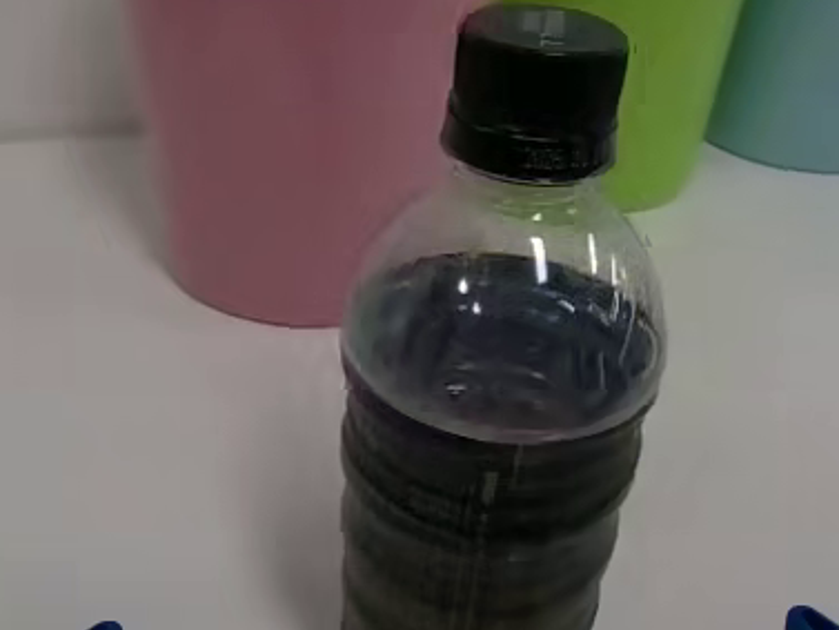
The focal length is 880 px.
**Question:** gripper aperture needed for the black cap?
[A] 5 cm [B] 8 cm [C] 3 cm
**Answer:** [C]

